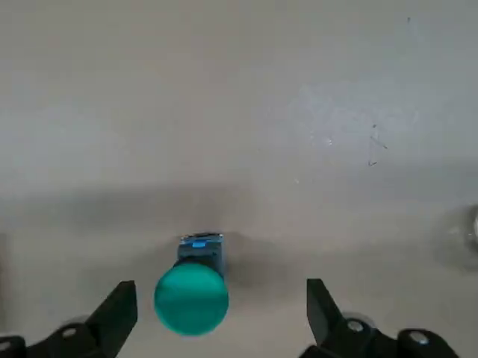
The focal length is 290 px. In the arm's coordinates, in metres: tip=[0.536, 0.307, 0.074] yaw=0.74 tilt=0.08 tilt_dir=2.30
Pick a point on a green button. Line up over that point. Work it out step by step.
Green button: pixel (191, 294)
Where the gripper would land: (224, 281)
Gap right in the image ≈ -0.017 m
Gap up in the image ≈ -0.005 m
Image right, in the arm's axes = (cos(yaw), sin(yaw)) = (cos(0.74), sin(0.74)) = (0.738, 0.674)
Image up, in the arm's axes = (-sin(yaw), cos(yaw)) = (-0.674, 0.738)
Move = gap right × image right + gap up × image up = -0.017 × (0.738, 0.674) + (-0.005) × (-0.674, 0.738) = (-0.009, -0.015) m
New position = tip + move = (0.536, 0.307) + (-0.009, -0.015) = (0.527, 0.292) m
Distance to move = √((-0.009)² + (-0.015)²) = 0.017 m
Lined up already (within 0.02 m)? 0.017 < 0.02, so yes
